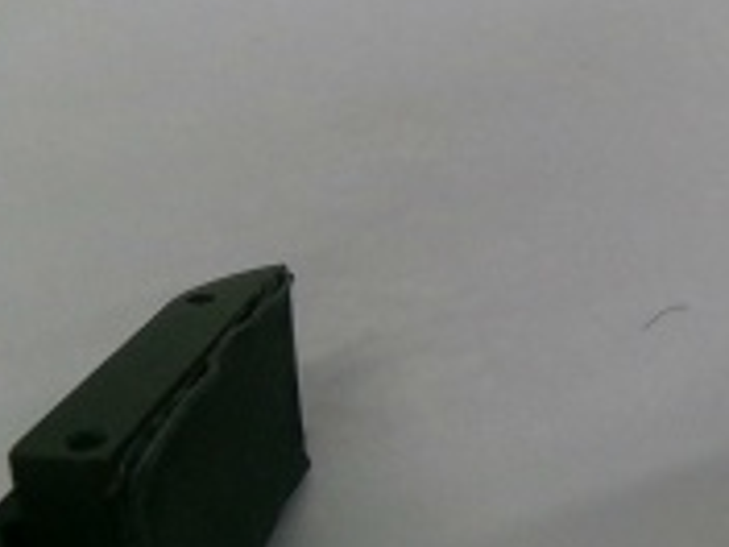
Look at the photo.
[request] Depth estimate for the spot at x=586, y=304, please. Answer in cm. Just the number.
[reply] 10.7
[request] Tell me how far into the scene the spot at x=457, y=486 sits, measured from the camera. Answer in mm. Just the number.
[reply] 101
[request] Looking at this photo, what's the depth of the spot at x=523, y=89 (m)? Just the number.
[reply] 0.123
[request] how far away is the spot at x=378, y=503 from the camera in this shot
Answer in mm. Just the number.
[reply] 103
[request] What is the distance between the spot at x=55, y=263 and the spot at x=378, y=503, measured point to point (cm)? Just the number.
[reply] 5.3
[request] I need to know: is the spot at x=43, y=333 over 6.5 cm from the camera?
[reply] Yes
